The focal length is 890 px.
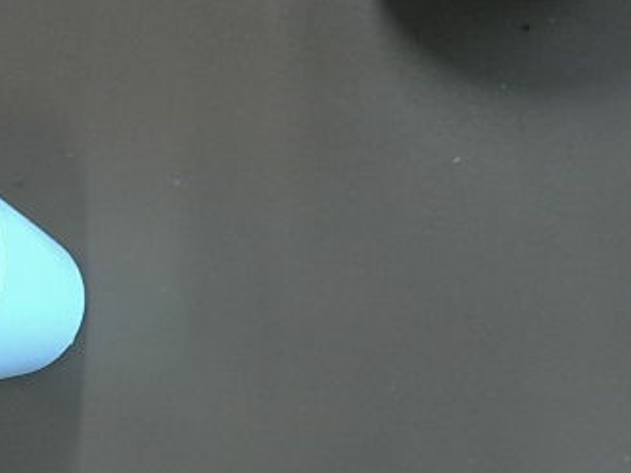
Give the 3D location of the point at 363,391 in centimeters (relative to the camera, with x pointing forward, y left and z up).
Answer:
(32.5, -1.8, -5.8)

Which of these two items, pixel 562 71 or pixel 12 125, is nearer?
pixel 562 71

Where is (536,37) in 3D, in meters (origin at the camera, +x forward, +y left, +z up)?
(0.342, -0.084, 0.076)

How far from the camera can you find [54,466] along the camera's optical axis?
0.34 metres

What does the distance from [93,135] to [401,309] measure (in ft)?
0.47

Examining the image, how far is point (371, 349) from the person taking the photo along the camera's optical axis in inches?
12.90

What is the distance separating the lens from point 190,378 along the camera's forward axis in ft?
1.11

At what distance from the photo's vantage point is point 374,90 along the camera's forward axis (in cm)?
34.9

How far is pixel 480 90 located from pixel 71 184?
16.6 centimetres

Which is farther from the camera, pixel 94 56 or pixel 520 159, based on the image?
pixel 94 56

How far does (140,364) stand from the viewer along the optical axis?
0.34 metres

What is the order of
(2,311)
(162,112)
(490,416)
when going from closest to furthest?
(2,311), (490,416), (162,112)

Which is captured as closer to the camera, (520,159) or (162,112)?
(520,159)

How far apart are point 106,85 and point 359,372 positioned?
6.17 inches

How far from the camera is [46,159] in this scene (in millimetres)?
368

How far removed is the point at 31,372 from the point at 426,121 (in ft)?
0.59

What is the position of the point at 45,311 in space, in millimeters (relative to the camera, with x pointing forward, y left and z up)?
(310, 94, -26)

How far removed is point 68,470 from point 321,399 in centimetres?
10.2

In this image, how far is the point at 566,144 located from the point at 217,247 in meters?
0.14

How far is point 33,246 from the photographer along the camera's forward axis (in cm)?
30.5

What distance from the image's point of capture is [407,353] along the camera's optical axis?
1.066ft

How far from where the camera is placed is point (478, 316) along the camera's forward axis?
323 millimetres

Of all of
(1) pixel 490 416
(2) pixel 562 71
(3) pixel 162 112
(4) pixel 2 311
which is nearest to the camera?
(4) pixel 2 311
